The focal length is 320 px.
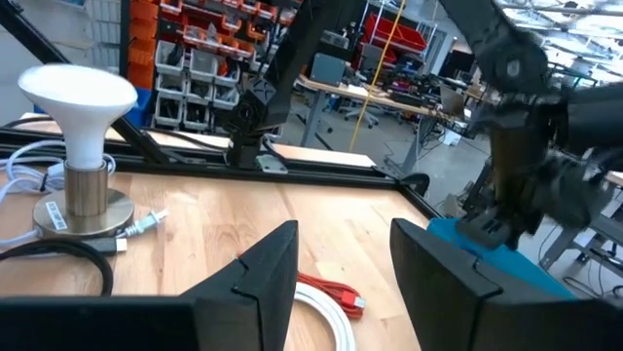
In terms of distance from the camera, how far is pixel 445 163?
3897 millimetres

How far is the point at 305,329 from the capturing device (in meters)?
0.333

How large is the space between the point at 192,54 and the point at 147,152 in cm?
171.2

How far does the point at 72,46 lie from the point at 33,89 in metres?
3.718

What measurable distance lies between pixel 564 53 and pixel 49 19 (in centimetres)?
601.7

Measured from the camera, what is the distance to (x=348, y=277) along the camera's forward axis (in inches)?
16.77

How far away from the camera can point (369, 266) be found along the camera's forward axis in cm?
45.8

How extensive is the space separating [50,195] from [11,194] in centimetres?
5.7

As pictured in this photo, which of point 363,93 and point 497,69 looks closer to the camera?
point 497,69

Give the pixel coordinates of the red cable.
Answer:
(330, 292)

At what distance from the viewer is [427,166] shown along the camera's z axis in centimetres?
358.7

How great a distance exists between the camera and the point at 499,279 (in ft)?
0.209

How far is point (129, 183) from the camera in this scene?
46.9 centimetres

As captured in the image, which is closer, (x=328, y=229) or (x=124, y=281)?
(x=124, y=281)

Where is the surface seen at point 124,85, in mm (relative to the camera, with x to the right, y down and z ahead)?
(-201, -97, 332)

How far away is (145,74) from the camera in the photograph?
2161mm

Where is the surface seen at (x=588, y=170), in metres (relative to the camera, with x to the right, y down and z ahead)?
(0.289, -0.007, 0.328)

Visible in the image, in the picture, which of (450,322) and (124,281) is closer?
(450,322)
